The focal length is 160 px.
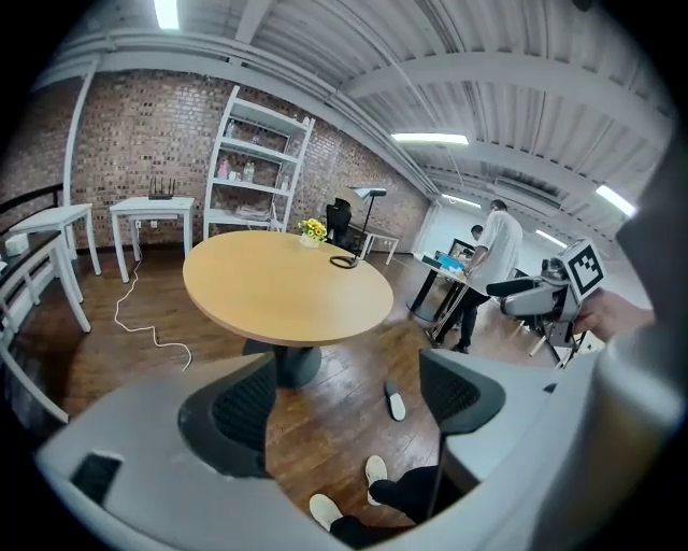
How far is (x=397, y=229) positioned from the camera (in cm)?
518.4

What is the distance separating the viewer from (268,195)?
2.32 meters

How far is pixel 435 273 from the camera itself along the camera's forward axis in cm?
214.8

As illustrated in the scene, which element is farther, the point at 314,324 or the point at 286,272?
the point at 286,272

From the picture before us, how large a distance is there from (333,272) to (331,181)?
2746mm

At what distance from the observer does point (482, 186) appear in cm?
306.6

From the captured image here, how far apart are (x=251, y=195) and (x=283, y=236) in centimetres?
170.9

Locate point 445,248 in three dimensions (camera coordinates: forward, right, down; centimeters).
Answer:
(592.7, 402.3, -100.8)

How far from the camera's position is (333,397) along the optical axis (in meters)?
0.94

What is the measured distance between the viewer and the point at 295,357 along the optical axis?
1.12 m

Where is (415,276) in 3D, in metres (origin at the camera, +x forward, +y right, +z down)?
(4.137, 1.857, 0.081)

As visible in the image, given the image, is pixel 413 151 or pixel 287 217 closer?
pixel 287 217

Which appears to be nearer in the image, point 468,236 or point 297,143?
point 297,143

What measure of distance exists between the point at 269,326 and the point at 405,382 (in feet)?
4.41

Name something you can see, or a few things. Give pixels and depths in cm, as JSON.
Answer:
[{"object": "white insole", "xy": [397, 401], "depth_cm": 97.4}]

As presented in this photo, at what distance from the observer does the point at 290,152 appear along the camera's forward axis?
7.089ft

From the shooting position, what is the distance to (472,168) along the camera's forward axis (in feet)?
9.61

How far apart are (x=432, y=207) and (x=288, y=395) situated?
735.2 centimetres
